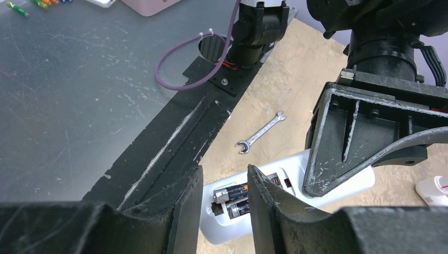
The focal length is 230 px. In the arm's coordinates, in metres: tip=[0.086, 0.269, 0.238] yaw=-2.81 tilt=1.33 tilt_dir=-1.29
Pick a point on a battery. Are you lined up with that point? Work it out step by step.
Battery: pixel (231, 193)
Spot straight below the gripper: (217, 183)
Offset right in the picture: about 0.010 m
Offset up in the picture: about -0.007 m
Picture right, in the arm's axes = (cos(yaw), sin(yaw)) = (cos(-2.81), sin(-2.81)) = (-0.946, -0.326)
Picture up, in the arm's axes = (-sin(yaw), cos(yaw)) = (0.326, -0.946)
Move = offset right * picture right + offset up * picture up = 0.010 * (-0.946, -0.326) + (-0.007) * (0.326, -0.946) = (-0.012, 0.003) m
Goal = tip + move = (0.086, 0.269) + (-0.012, 0.003) = (0.074, 0.272) m
Length of the move = sqrt((-0.012)^2 + 0.003^2) = 0.012 m
Lined up (within 0.02 m)? 0.012 < 0.02, so yes
